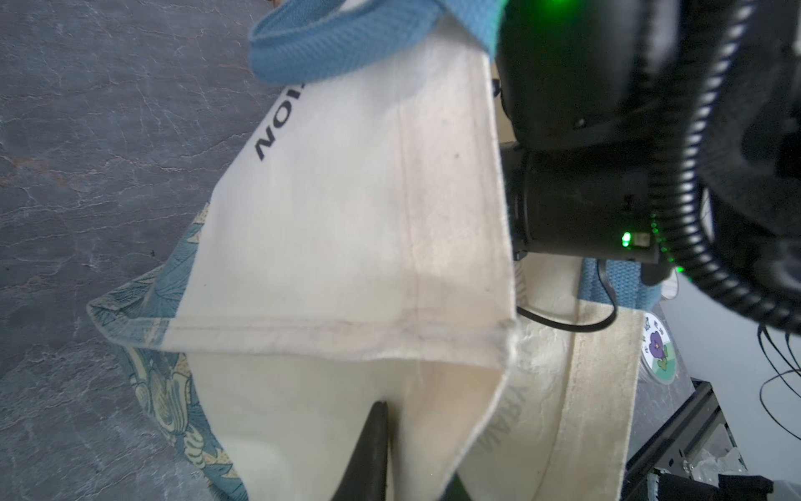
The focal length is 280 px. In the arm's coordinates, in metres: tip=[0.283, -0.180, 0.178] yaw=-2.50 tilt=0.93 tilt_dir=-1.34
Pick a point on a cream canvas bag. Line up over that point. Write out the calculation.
Cream canvas bag: at (347, 216)
Where the gripper would land: (398, 412)
Offset right in the image ≈ -0.028 m
Offset up in the image ≈ 0.055 m
Image right, in the arm's axes = (cos(yaw), sin(yaw)) = (cos(-2.50), sin(-2.50)) = (-0.801, -0.598)
Image up, in the arm's axes = (-sin(yaw), cos(yaw)) = (0.598, -0.801)
Move = offset right · image right + offset up · image up = -0.028 · (-0.801, -0.598) + 0.055 · (0.598, -0.801) = (0.055, -0.027) m
Goal = tip + move = (0.283, -0.180) + (0.055, -0.027) = (0.338, -0.207) m
Length of the move = √(0.055² + (-0.027)²) = 0.061 m
Lined up before the move (within 0.02 m)? 0.061 ≥ 0.02, so no
